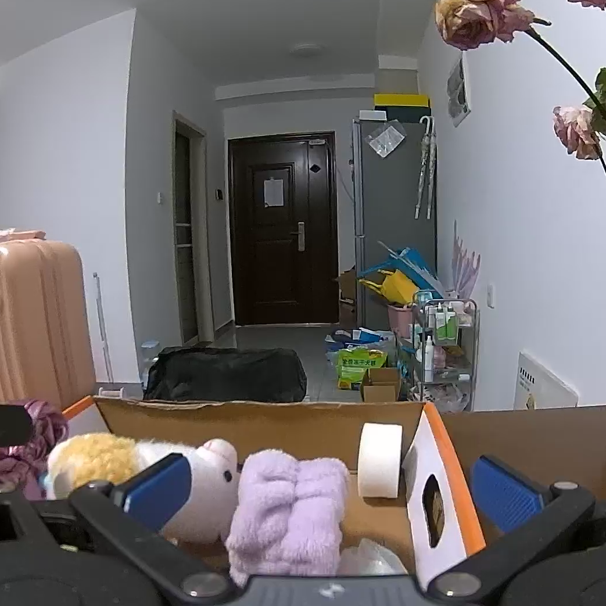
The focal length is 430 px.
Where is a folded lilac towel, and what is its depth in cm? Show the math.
Location: (289, 512)
Edge pixels: (233, 514), (341, 526)
Size in the image = sqrt((341 - 233)^2 + (526 - 514)^2) = 109 px
True size: about 4.9 cm
Distance = focal length * true size / size in the image = 430 * 4.9 / 109 = 19.3 cm
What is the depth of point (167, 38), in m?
2.561
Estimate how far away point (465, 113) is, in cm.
178.4
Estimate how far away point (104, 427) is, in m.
0.389
